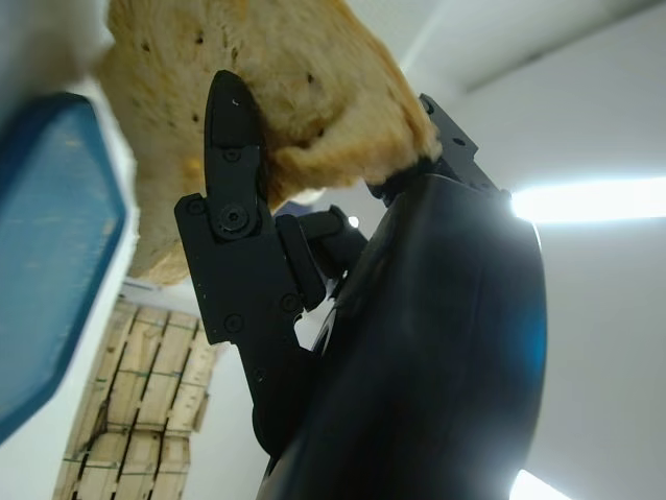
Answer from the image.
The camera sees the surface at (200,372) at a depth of 10.6 feet.
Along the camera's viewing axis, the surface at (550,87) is 8.9 feet out.
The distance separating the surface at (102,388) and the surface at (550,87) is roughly 15.4 feet.
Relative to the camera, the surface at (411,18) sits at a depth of 0.7 feet.
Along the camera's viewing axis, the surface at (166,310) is 10.3 feet out.
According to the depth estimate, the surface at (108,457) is 8.6 feet from the camera.
